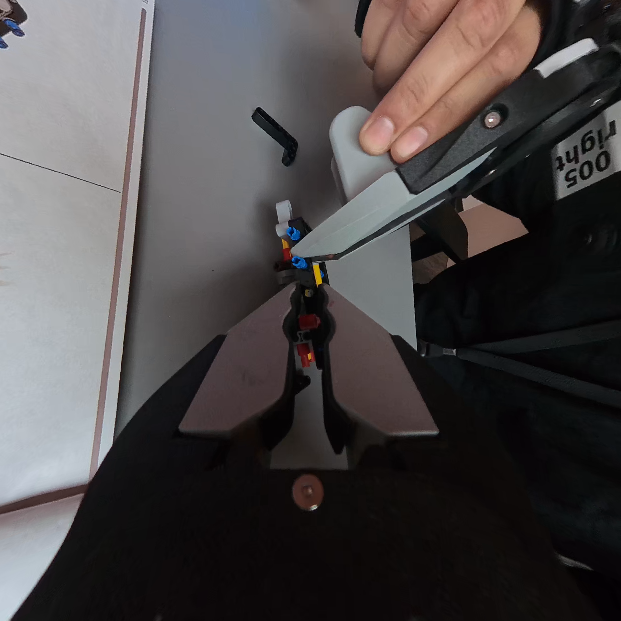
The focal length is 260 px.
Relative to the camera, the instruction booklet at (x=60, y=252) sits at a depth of 4 inches.
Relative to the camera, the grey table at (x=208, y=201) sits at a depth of 6 inches.
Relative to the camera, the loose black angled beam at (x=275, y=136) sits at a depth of 8 inches.
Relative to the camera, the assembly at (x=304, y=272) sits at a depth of 6 inches.
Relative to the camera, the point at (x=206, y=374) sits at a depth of 3 inches.
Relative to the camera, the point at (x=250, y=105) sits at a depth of 8 inches.
